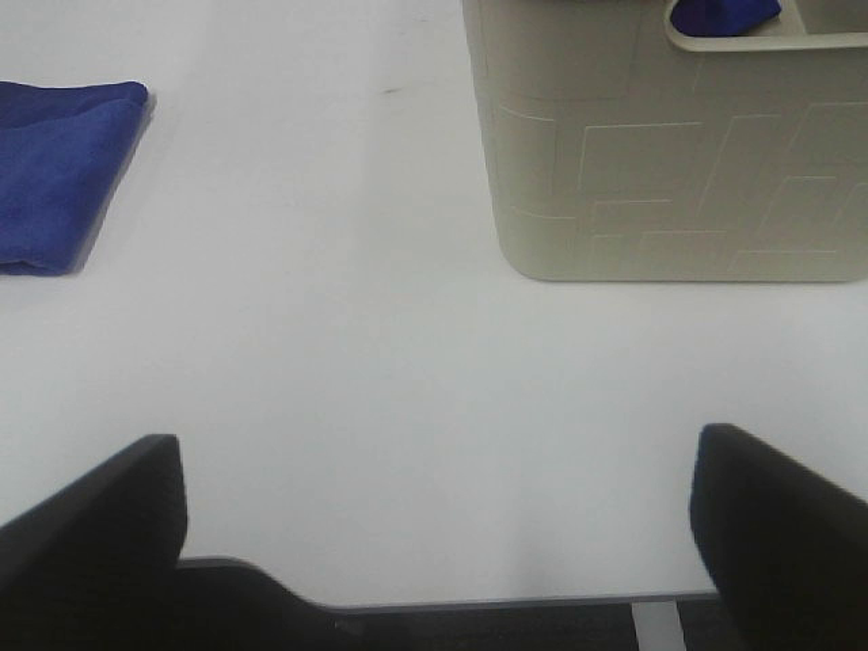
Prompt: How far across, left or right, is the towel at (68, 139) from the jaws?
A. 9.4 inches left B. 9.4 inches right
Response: A

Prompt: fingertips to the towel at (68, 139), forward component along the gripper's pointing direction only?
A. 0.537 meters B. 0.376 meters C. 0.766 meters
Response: B

